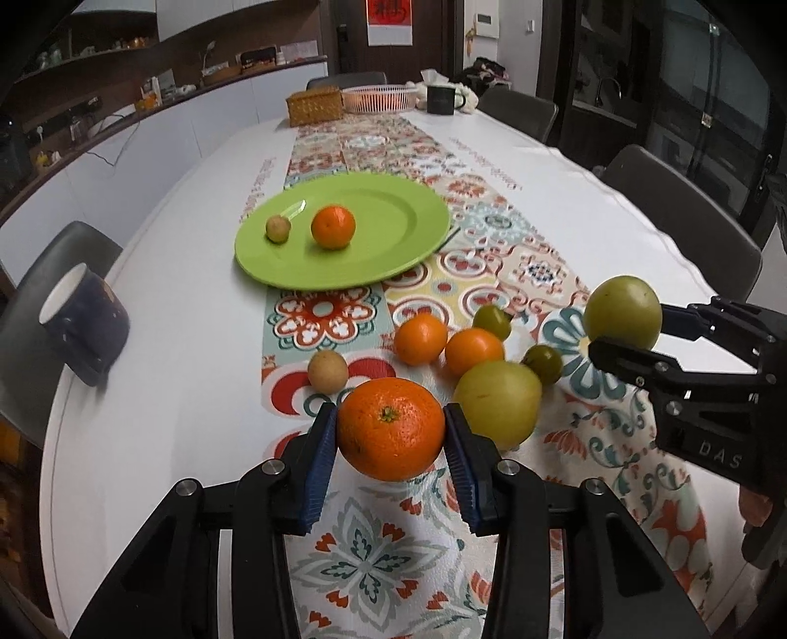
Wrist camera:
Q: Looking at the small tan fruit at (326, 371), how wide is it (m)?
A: 0.025
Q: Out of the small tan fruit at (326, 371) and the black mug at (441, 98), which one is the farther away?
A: black mug
